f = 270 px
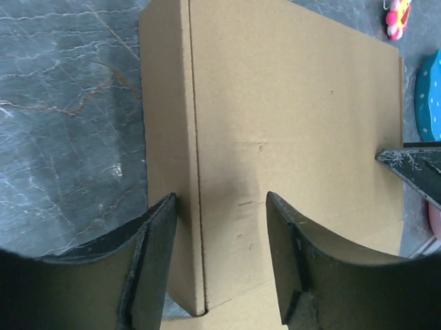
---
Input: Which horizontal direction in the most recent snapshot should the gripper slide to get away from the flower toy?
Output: left
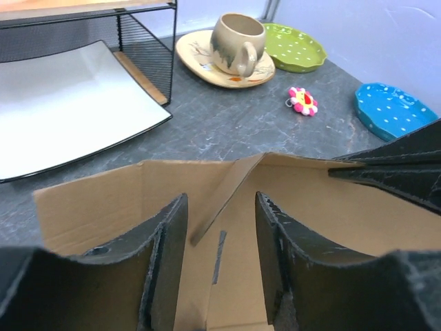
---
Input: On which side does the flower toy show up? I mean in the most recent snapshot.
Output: right
